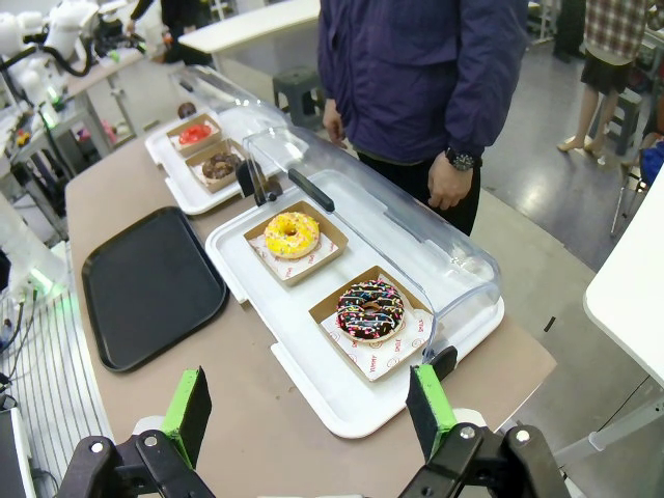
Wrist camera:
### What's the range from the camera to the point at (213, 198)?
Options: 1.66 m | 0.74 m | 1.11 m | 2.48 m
0.74 m

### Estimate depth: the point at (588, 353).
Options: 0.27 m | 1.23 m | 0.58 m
1.23 m

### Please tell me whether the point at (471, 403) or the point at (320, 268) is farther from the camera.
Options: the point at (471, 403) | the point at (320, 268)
the point at (320, 268)

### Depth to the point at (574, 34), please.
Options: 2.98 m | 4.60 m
2.98 m

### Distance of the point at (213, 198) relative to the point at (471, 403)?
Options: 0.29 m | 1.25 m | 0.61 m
0.61 m

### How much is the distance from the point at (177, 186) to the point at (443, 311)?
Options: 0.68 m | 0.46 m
0.68 m

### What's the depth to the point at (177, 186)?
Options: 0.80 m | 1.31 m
0.80 m

